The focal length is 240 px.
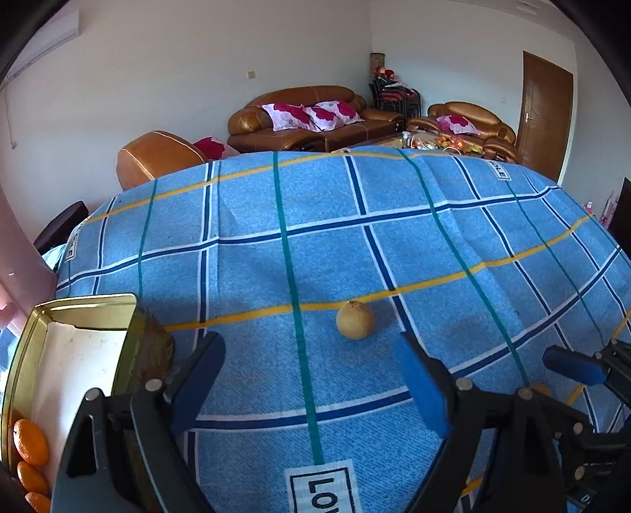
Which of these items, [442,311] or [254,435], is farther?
[442,311]

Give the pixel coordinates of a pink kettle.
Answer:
(19,272)

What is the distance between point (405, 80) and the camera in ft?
9.073

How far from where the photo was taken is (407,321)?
0.162 metres

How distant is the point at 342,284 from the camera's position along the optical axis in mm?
188

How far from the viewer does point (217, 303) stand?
7.13 inches

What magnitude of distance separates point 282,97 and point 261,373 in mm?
2758

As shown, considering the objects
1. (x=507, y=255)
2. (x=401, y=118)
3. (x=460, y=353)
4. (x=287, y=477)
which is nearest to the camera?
(x=287, y=477)

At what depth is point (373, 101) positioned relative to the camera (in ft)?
10.152

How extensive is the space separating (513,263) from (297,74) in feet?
10.352

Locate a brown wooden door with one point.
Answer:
[546, 115]

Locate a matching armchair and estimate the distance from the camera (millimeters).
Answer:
[157,156], 866 millimeters

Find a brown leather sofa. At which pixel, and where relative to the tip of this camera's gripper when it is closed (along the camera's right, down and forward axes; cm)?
(311, 117), offset (2.9, -151.4, 186.9)

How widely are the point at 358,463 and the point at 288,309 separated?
0.380 ft

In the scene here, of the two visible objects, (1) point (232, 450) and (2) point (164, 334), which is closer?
(1) point (232, 450)

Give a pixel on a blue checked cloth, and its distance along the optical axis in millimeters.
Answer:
[335, 245], 211 millimeters

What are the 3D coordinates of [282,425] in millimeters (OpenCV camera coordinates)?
(-15, 89, 117)

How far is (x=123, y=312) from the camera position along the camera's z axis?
14.5 cm

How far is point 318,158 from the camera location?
0.232m

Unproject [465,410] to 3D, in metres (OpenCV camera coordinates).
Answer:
(0.049, 0.044, 0.054)

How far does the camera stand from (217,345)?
0.101 metres

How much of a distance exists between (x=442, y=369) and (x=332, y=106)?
284.3cm
